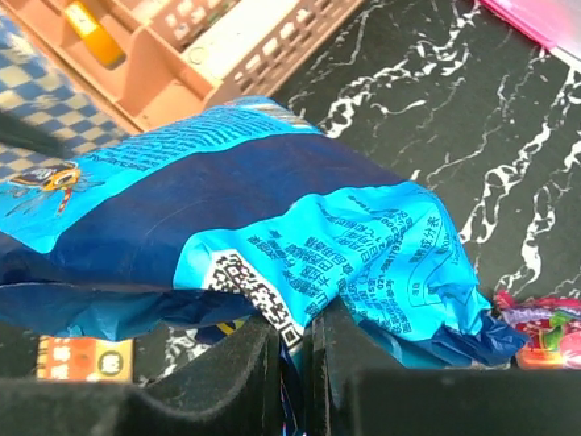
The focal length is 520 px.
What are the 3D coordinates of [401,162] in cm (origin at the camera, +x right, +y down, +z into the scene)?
(10.3, -5.1, 47.7)

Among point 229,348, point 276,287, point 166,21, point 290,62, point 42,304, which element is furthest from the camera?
point 290,62

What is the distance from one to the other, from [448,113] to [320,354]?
1.407 feet

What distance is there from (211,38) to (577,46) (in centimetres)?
34.2

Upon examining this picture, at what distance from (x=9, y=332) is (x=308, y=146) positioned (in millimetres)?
418

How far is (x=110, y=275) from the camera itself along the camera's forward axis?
0.128m

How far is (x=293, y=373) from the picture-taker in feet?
0.367

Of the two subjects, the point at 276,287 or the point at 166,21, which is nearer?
the point at 276,287

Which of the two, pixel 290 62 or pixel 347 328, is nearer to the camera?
pixel 347 328

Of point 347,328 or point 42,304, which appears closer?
point 347,328

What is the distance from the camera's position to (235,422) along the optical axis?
62mm

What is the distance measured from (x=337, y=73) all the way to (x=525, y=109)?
180mm

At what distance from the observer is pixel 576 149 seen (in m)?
0.463

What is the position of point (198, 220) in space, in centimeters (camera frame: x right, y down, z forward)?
(-2.2, 0.1, 12.9)

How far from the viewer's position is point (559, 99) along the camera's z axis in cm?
47.4

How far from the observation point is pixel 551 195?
0.457m

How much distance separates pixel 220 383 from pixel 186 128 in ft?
0.384

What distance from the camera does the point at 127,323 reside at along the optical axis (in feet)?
0.543

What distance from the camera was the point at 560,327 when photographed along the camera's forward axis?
38.3cm

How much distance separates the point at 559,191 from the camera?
45.7 centimetres

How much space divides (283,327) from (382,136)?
39.6 cm

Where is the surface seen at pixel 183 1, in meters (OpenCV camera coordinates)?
(-0.089, -0.182, 0.450)

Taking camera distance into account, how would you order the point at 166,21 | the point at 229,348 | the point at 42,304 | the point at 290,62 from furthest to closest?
the point at 290,62 > the point at 166,21 > the point at 42,304 > the point at 229,348
